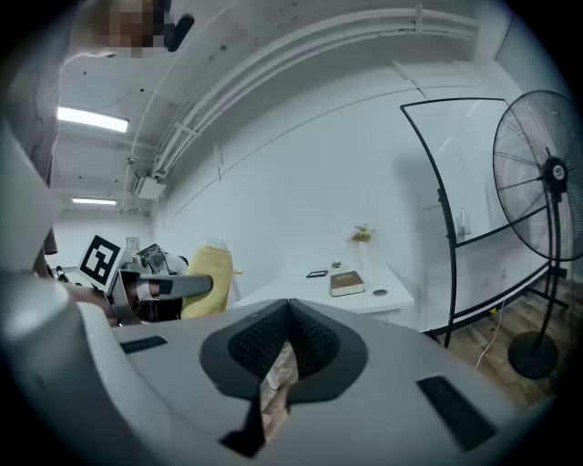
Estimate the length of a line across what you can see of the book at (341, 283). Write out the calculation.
Actual span ≈ 16.7 cm
Opposite edges: (329, 286), (363, 280)
Apparent span = √((363 - 329)² + (286 - 280)²) = 35 px
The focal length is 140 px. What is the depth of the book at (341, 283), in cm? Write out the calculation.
Distance = focal length × actual span / apparent span = 140 × 16.7 / 35 = 66.8 cm
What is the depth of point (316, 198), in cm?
114.5
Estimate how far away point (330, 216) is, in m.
1.095
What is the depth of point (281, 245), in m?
1.297
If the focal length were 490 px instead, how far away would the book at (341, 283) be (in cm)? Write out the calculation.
Distance = focal length × actual span / apparent span = 490 × 16.7 / 35 = 233.8 cm
